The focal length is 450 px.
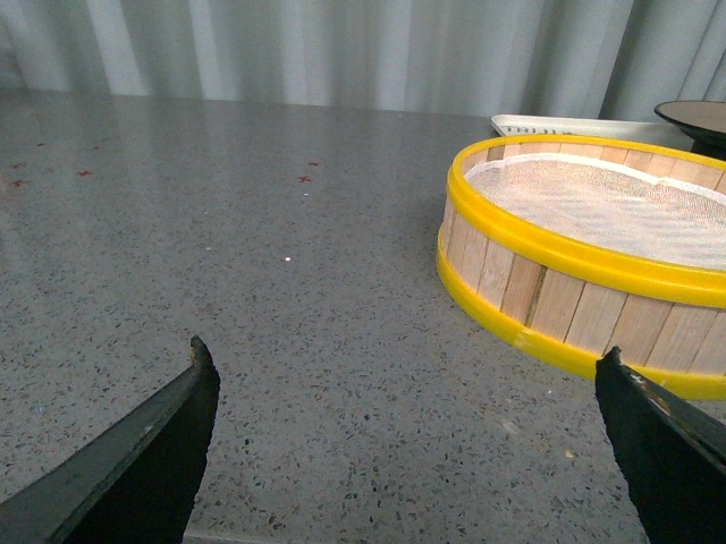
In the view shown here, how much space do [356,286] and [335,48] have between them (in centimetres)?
55.2

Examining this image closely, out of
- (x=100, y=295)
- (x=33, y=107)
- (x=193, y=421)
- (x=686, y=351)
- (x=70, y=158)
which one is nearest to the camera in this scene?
(x=193, y=421)

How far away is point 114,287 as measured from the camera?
274 mm

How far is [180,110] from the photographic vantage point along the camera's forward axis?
2.226ft

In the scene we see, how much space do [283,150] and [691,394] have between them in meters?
0.449

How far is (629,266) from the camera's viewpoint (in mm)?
193

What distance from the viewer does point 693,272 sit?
186 mm

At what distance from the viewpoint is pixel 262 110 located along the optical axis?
2.302ft

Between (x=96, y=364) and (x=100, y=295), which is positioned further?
(x=100, y=295)

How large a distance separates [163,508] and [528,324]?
19.7 cm

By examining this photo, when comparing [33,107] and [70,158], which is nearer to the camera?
[70,158]

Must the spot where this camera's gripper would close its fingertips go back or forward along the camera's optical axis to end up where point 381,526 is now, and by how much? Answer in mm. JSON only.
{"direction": "forward", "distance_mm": 57}

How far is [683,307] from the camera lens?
0.192 meters

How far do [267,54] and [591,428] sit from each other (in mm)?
706

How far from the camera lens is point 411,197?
416 millimetres

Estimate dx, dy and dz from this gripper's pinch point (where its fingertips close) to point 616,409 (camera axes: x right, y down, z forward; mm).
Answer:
(43, 5, -10)

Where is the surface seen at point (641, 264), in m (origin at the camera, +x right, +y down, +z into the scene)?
(0.119, -0.006, 0.192)

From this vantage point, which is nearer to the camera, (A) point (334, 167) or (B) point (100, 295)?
(B) point (100, 295)

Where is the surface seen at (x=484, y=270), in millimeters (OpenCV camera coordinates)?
(66, -4, 245)

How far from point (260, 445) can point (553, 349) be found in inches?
5.81

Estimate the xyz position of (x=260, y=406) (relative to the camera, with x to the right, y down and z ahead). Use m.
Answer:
(-0.046, 0.057, 0.201)

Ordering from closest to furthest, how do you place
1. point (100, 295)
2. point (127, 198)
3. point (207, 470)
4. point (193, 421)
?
point (193, 421), point (207, 470), point (100, 295), point (127, 198)

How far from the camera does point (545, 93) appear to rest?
28.38 inches

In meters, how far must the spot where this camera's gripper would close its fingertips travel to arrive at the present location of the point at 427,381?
0.123

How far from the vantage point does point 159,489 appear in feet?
0.248

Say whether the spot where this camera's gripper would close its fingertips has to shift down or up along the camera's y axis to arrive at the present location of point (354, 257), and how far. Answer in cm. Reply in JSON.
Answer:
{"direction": "up", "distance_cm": 3.6}

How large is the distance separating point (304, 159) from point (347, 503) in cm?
40.2
